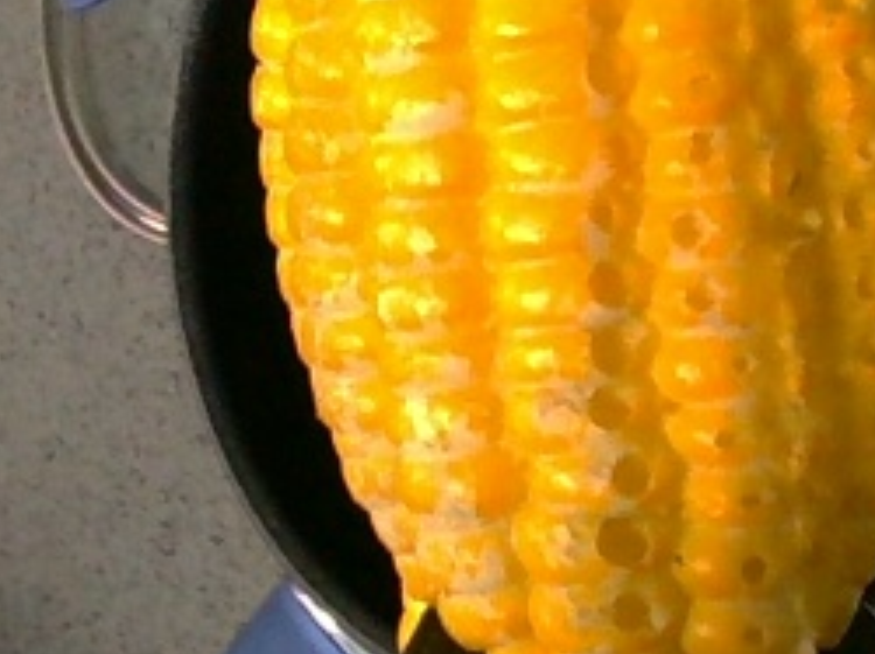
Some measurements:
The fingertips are 6.1 inches off the counter.
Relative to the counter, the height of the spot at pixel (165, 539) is 0.0 inches.
